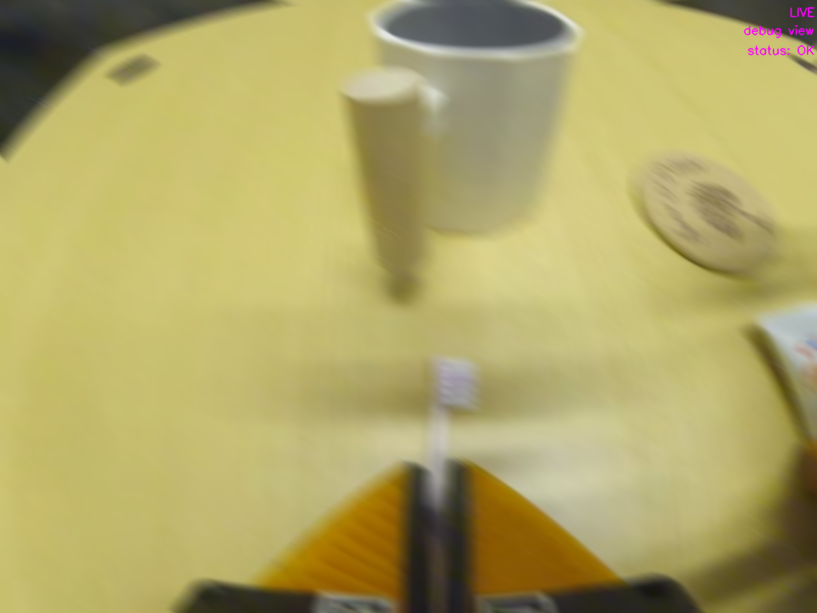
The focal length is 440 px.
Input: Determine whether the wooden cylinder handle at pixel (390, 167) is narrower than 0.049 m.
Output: yes
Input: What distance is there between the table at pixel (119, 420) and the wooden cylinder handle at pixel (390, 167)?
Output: 0.174 m
